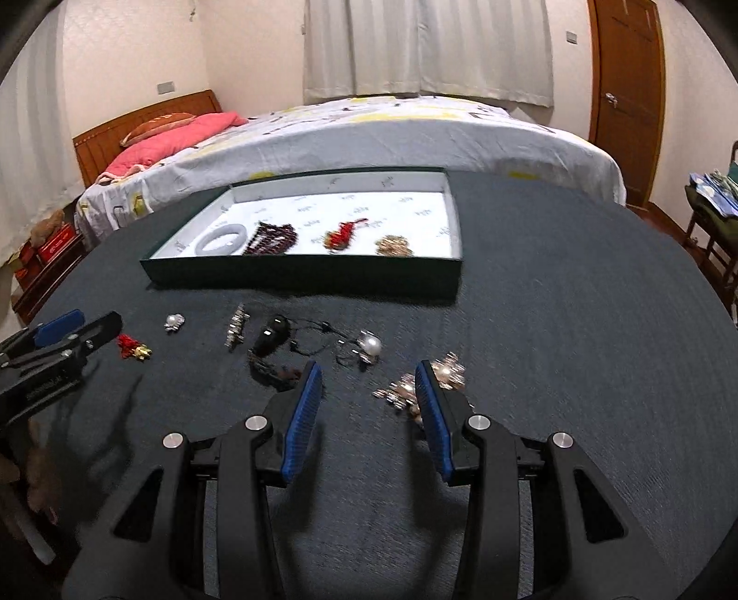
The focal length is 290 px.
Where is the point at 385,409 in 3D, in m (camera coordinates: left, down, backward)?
(-0.009, 0.059, -0.147)

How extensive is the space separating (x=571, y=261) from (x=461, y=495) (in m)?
0.239

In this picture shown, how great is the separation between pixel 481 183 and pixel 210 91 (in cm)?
242.6

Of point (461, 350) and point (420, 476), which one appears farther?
point (461, 350)

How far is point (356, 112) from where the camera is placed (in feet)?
2.565

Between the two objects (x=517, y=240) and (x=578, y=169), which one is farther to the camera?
(x=578, y=169)

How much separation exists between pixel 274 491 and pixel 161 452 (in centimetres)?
8.0

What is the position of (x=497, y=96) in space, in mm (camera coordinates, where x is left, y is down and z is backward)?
(-816, -1288, -1336)

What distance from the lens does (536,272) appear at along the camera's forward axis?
22.2cm

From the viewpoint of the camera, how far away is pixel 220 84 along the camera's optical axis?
1.583 meters

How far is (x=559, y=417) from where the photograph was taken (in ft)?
0.413

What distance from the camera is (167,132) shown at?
1.008 meters

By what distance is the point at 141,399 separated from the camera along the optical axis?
154 mm

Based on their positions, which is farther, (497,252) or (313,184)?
(313,184)

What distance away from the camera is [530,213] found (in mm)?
317

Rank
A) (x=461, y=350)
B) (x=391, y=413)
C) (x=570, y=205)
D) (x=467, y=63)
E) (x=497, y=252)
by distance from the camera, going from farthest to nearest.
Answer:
(x=467, y=63) → (x=570, y=205) → (x=497, y=252) → (x=461, y=350) → (x=391, y=413)

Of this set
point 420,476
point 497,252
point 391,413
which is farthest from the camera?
point 497,252

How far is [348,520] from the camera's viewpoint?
103mm

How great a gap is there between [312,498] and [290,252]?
220mm

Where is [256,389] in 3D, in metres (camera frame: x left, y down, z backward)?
(0.070, 0.055, -0.162)

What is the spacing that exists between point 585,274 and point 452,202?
0.153 metres

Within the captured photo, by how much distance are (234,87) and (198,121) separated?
789mm

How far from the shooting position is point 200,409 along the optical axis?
15.0 centimetres
